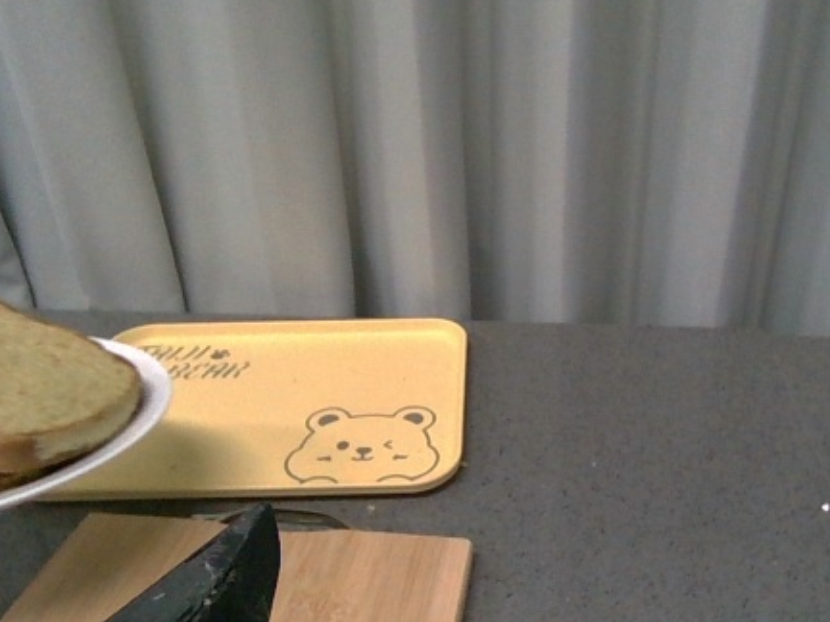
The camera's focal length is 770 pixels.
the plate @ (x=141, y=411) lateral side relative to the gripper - Left.
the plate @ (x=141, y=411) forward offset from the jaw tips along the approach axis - 27.9 centimetres.
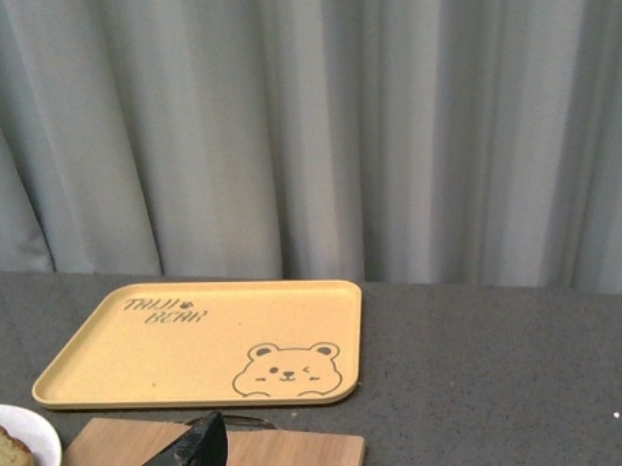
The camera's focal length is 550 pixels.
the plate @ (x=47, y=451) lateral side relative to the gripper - Left.
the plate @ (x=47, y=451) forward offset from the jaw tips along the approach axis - 23.7 centimetres.
